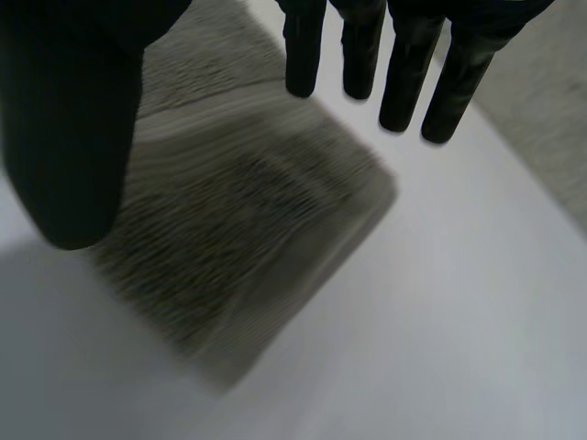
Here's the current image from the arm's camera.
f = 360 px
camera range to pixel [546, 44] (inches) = 19
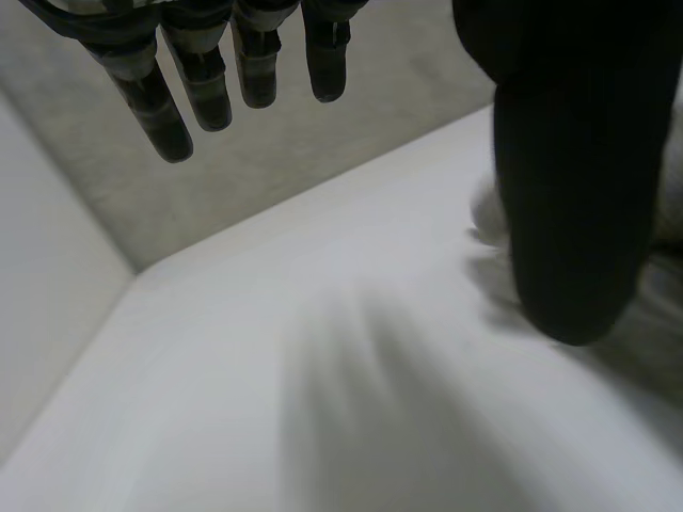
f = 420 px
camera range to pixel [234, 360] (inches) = 14
